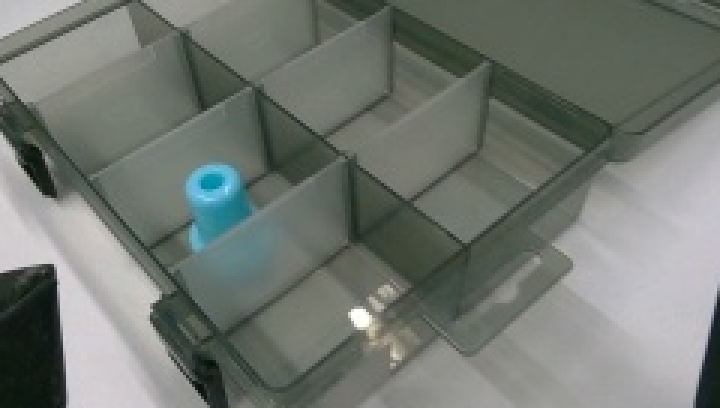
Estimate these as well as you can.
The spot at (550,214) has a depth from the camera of 20 cm.
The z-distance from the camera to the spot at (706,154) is 25 cm.
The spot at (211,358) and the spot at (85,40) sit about 17 cm from each other.
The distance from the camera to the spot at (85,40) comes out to 27 cm.
